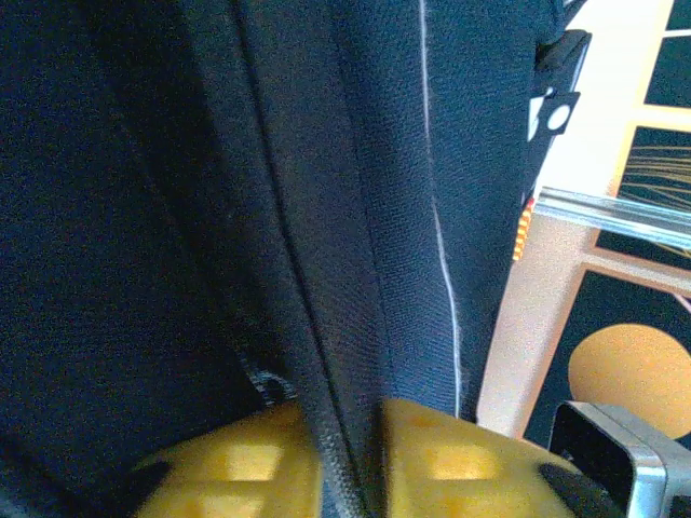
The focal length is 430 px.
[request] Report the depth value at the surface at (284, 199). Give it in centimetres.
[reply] 6
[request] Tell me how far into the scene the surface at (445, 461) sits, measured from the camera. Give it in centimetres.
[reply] 7
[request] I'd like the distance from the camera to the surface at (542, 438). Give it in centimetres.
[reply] 68
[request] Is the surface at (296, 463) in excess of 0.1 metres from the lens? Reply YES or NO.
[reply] NO
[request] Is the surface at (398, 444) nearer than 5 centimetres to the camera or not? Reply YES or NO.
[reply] NO
